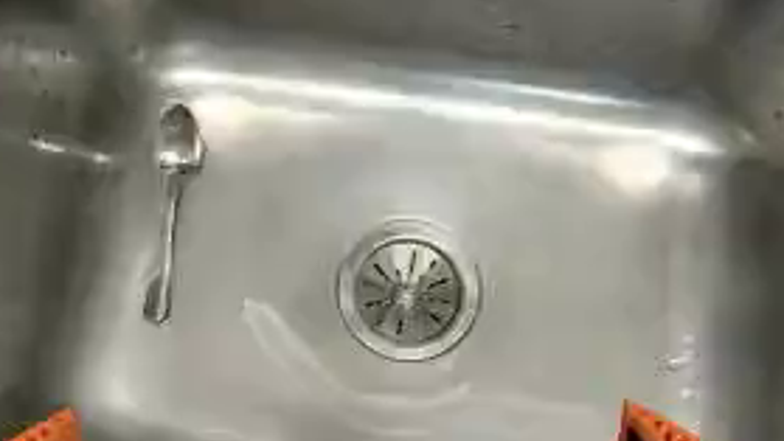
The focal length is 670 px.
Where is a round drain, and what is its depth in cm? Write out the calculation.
Position in the image: (408, 299)
Opposite edges: (357, 246), (454, 343)
Apparent size = sqrt((454 - 357)^2 + (343 - 246)^2) = 137 px
Real size: about 10.9 cm
Depth = focal length * real size / apparent size = 670 * 10.9 / 137 = 53.3 cm
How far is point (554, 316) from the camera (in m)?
0.526
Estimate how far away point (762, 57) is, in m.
0.467
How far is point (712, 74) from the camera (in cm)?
49.9
